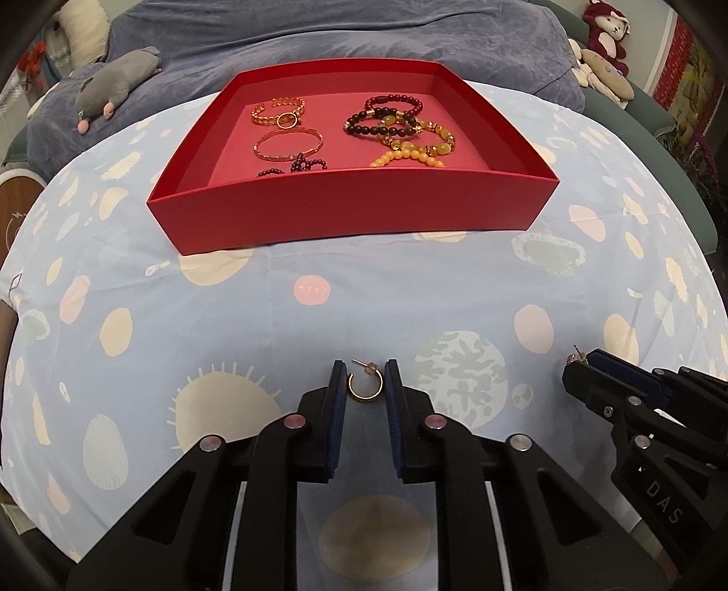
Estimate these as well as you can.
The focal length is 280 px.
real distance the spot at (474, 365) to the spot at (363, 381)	0.056m
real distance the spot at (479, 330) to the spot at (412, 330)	0.037m
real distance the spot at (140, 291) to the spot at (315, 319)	0.123m
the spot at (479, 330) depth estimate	0.139m
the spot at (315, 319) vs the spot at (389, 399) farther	the spot at (315, 319)
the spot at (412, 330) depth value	0.138m
